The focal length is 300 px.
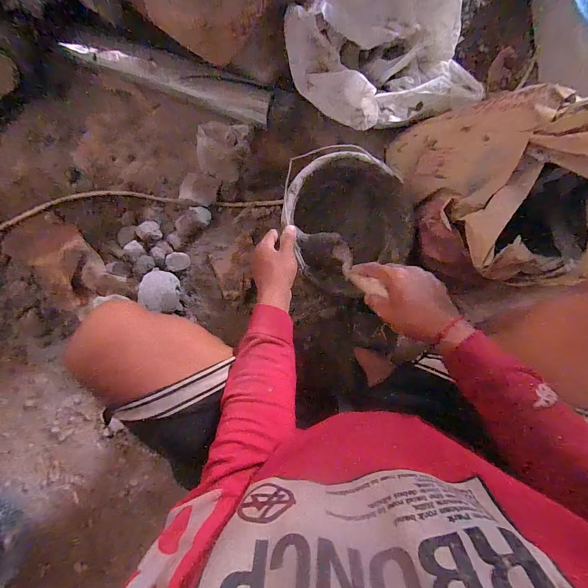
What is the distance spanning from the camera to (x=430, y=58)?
0.577 m

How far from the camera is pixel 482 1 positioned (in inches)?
24.25

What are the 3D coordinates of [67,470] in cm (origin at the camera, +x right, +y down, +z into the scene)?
(-52.2, 40.8, 69.1)

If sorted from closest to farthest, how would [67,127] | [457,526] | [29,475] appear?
[457,526]
[67,127]
[29,475]

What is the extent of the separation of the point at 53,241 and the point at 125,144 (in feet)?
0.838

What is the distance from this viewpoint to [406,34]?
53.4cm

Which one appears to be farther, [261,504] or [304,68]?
[304,68]

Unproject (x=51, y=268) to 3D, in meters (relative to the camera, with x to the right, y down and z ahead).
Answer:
(-0.522, -0.055, 0.647)

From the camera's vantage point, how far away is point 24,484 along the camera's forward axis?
684 mm

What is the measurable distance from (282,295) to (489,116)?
16.44 inches

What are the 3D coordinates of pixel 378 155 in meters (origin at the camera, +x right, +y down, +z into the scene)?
(0.182, -0.298, 0.642)

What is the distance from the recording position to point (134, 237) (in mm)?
638

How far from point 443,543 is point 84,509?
831mm

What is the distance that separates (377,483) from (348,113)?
23.08 inches

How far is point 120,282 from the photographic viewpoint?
63.8 cm

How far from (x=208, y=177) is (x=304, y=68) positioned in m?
0.274

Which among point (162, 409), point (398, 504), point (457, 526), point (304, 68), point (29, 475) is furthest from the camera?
point (29, 475)

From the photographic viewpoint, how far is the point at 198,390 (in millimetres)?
371

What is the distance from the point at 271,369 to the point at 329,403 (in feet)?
0.597

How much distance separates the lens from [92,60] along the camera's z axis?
21.98 inches

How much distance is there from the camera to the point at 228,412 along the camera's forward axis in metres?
0.347

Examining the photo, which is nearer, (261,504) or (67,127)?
(261,504)
